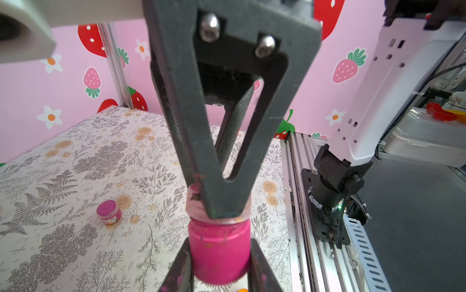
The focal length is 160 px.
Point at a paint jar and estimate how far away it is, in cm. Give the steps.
Location: (109, 212)
Edges: (103, 202), (115, 222)
Span in pixels = √((115 - 103)² + (222 - 202)²) = 23 px
Real span ≈ 4.3 cm
Depth = focal length × real span / span in pixels = 160 × 4.3 / 23 = 29.9 cm
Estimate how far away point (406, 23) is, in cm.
19.1
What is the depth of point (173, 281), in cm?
6.1
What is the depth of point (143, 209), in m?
0.347
